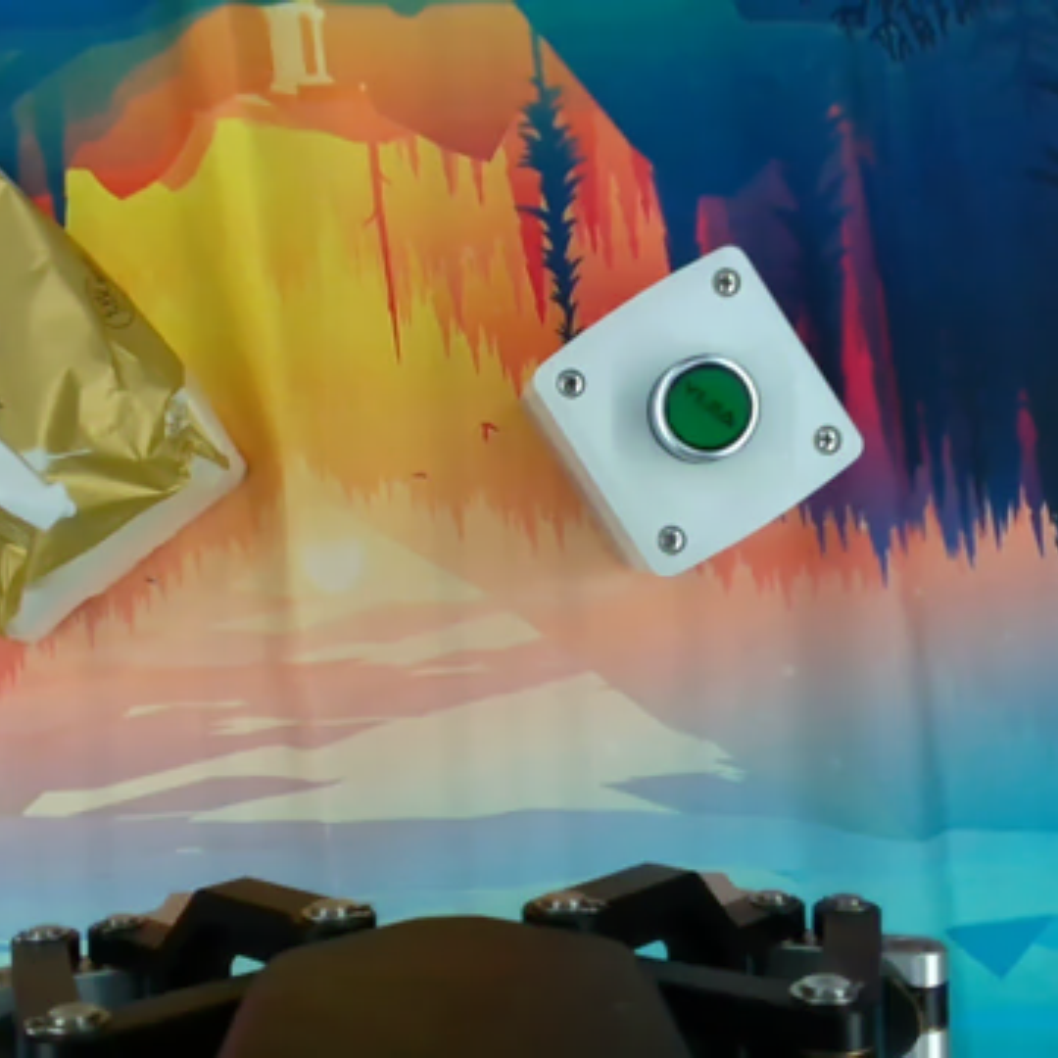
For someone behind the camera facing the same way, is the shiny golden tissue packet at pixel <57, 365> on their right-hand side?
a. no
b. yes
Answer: a
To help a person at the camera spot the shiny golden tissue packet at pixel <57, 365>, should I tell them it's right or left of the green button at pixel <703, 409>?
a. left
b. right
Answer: a
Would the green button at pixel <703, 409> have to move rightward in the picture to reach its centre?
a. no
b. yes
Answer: a
